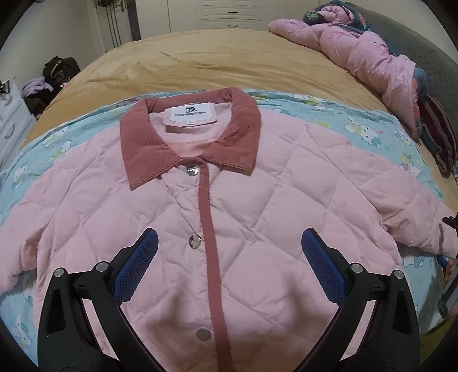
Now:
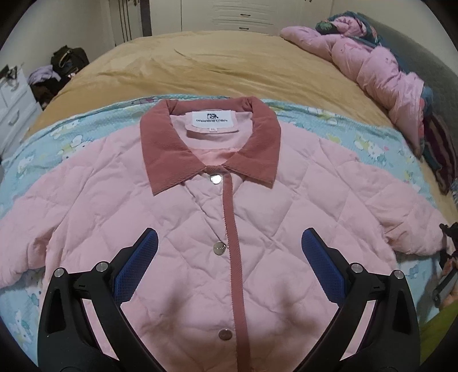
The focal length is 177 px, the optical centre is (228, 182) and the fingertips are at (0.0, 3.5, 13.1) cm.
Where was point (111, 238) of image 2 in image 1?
[92, 235]
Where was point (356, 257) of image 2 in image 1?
[351, 248]
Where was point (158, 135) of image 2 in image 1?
[136, 132]
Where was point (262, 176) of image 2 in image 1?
[239, 164]
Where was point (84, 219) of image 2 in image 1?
[69, 218]
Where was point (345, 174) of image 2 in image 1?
[334, 158]
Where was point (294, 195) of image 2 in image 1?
[276, 181]
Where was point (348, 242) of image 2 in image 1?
[340, 230]
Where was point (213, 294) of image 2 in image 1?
[188, 290]
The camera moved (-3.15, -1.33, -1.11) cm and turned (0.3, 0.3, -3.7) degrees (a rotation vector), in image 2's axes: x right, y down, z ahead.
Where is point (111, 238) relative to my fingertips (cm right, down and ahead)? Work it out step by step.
In image 1: (92, 235)
Lens distortion: too large to triangulate
Depth by eye ≈ 17.8 cm
Right of the camera ≈ -14.7 cm
Down from the camera ≈ 7.1 cm
From the fingertips = (right, down, depth) - fingertips = (-14.7, 7.1, 17.8) - (0.0, 3.5, 13.1) = (-14.7, 3.6, 4.7) cm
Between the fingers? no
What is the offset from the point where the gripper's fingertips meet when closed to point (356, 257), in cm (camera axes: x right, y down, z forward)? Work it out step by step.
In image 1: (351, 248)
Lens distortion: too large to triangulate
Depth by eye ≈ 17.7 cm
Right of the camera ≈ 17.3 cm
Down from the camera ≈ 10.1 cm
From the fingertips = (right, down, depth) - fingertips = (17.3, 10.1, 17.7) - (0.0, 3.5, 13.1) = (17.3, 6.6, 4.6) cm
Between the fingers? no
